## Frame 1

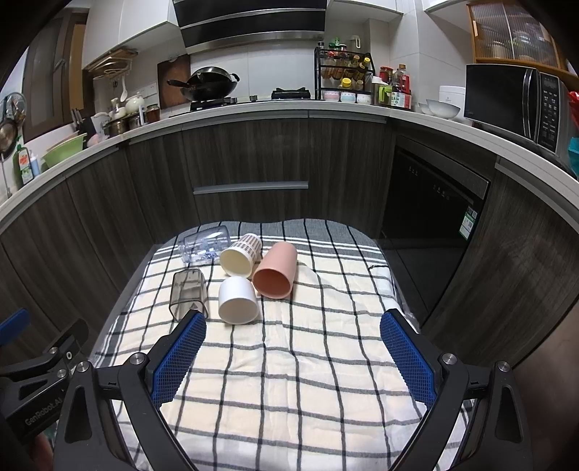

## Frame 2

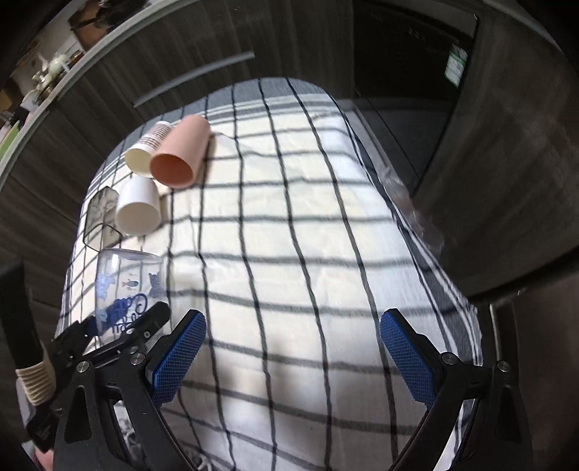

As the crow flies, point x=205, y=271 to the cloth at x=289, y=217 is 11.3 centimetres.
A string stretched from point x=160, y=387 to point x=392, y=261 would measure 21.3 centimetres.
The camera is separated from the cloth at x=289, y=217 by 24.6 centimetres.
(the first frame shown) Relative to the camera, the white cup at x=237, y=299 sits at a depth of 33.5 centimetres.
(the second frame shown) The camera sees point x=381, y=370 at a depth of 16.7 centimetres.
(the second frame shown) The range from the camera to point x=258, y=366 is 19.1 centimetres.
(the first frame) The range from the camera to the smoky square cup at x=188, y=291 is 38.5 centimetres.
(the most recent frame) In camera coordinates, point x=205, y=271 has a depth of 23.7 centimetres.
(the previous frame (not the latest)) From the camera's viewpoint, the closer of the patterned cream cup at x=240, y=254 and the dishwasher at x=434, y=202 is the patterned cream cup.
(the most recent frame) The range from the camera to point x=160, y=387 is 6.1 centimetres.
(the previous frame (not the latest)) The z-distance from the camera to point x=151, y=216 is 112.4 centimetres.
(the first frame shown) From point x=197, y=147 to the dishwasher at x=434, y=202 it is 101.8 centimetres.
